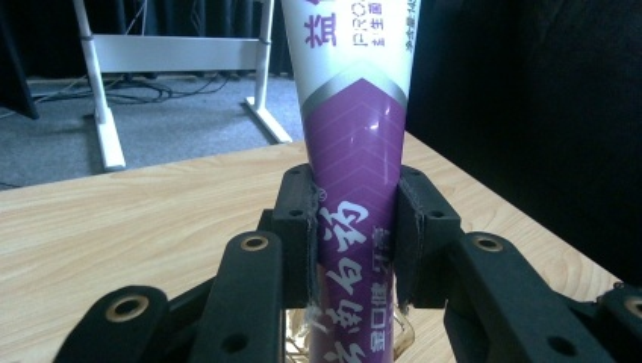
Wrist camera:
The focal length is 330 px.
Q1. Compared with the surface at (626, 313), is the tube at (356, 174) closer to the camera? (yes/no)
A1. No

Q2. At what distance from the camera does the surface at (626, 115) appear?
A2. 92.4 centimetres

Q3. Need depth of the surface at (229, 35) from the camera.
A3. 187.6 centimetres

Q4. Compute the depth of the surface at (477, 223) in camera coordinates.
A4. 44.3 centimetres

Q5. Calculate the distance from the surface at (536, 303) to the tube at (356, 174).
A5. 4.8 centimetres

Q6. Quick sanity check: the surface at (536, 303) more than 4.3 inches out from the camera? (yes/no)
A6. No

